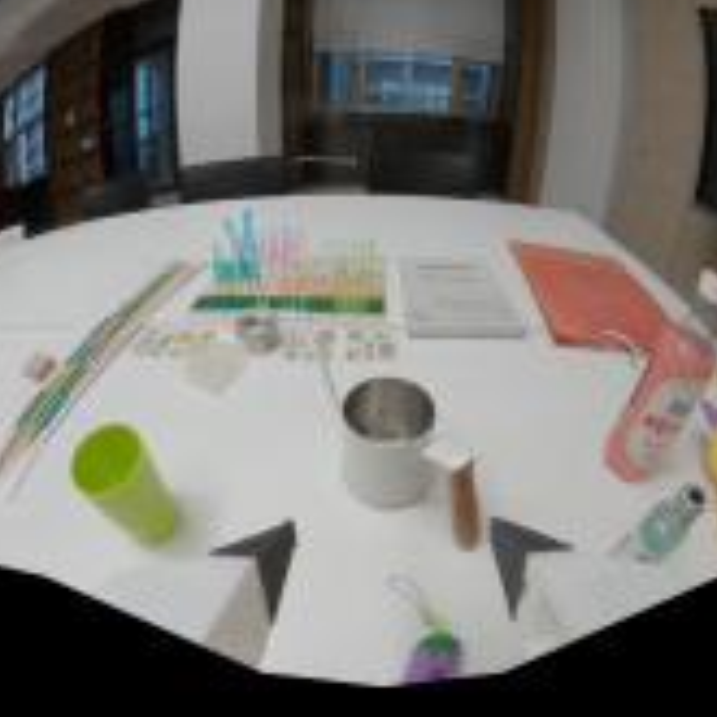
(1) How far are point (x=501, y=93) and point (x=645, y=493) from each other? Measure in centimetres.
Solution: 500.9 centimetres
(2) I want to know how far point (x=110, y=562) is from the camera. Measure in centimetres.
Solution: 24.3 centimetres
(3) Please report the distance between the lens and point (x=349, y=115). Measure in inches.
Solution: 155.9 inches
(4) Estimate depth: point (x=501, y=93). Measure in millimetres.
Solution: 3618 millimetres
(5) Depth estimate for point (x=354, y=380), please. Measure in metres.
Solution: 0.438 metres
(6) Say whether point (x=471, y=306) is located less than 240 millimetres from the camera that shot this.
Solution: No
